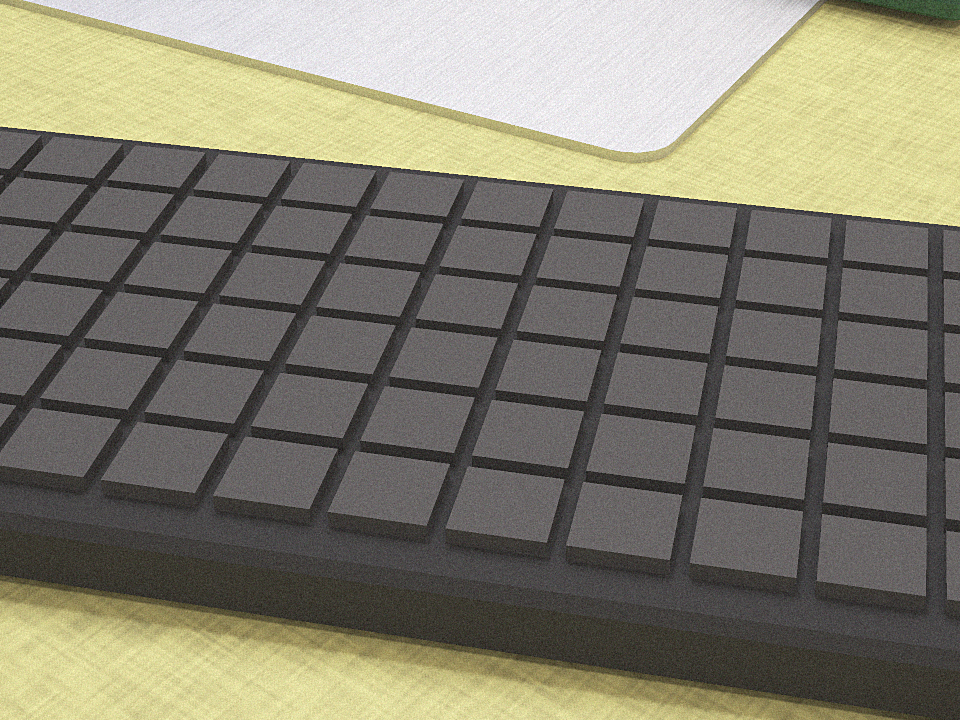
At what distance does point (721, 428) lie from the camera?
0.292m

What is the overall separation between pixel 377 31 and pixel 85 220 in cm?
13.7

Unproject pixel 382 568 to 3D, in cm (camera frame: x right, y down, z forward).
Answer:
(-1.5, 3.2, 26.4)

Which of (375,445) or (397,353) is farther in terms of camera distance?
(397,353)

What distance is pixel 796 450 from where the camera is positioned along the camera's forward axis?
0.284 meters

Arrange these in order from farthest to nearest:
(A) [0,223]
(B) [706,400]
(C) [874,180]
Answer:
(C) [874,180] → (A) [0,223] → (B) [706,400]

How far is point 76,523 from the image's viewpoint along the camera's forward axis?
0.273 metres

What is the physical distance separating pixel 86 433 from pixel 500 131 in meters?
0.161

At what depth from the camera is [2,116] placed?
42.3cm

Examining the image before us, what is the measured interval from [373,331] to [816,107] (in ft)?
0.538

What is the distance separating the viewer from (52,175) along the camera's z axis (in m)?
0.363

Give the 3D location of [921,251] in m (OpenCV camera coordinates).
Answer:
(0.086, -0.021, 0.337)

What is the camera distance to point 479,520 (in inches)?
10.59

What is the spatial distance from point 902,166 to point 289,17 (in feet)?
0.558

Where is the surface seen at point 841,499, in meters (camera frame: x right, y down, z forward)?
(0.057, 0.022, 0.273)

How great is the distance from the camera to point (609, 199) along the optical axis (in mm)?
354

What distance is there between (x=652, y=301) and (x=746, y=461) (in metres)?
0.050

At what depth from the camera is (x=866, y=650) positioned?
251 millimetres

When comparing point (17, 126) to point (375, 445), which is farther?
point (17, 126)

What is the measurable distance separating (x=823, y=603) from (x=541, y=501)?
0.153 ft

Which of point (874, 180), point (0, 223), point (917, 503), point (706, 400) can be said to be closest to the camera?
point (917, 503)

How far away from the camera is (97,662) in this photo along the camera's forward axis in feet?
0.876
